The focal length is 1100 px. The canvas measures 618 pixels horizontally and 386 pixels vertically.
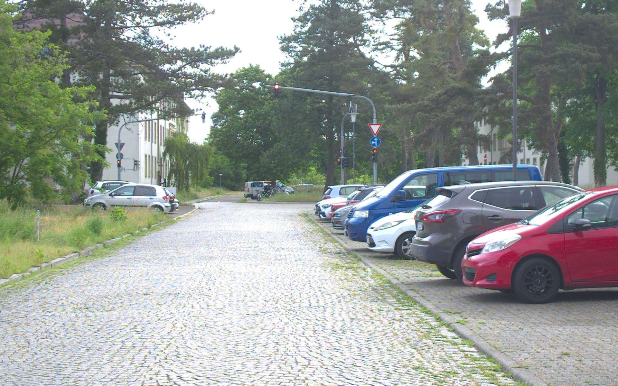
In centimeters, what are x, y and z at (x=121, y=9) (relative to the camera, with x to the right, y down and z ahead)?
(-1063, -1022, 6324)

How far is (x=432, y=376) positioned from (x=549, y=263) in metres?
5.63

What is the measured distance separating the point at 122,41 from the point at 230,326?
57.6m

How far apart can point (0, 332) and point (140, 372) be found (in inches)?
126

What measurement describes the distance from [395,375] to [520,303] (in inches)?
235

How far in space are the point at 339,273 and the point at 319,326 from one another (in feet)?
24.0

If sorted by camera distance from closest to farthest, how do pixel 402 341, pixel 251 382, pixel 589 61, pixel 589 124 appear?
1. pixel 251 382
2. pixel 402 341
3. pixel 589 61
4. pixel 589 124

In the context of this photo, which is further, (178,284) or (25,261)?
(25,261)

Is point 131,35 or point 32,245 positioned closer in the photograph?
point 32,245

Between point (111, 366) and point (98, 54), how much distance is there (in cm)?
5798

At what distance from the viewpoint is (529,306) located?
13.9 metres

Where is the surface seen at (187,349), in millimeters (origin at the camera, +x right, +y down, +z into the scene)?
(-1074, 1437, 9923)

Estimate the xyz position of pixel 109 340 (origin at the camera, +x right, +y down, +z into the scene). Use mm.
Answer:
(-1911, 1455, 10684)

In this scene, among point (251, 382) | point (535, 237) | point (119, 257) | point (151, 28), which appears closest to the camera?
point (251, 382)

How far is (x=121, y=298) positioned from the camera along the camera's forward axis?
47.7 feet

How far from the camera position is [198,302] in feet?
46.0

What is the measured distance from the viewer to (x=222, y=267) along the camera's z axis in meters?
19.4

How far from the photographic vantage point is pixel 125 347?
10.1 metres

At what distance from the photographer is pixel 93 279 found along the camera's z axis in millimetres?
17726

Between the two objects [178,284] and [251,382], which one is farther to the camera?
[178,284]

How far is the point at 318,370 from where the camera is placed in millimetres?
8851

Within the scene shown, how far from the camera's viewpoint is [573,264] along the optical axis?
14052mm

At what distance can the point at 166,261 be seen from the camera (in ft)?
71.5
